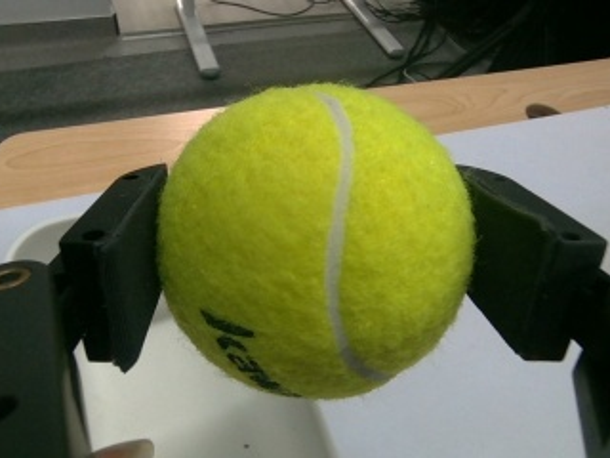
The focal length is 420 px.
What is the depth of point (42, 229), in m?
0.175
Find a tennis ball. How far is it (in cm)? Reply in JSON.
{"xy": [317, 218], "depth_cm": 5.8}
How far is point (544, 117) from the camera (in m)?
0.431
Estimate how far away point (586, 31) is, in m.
1.242
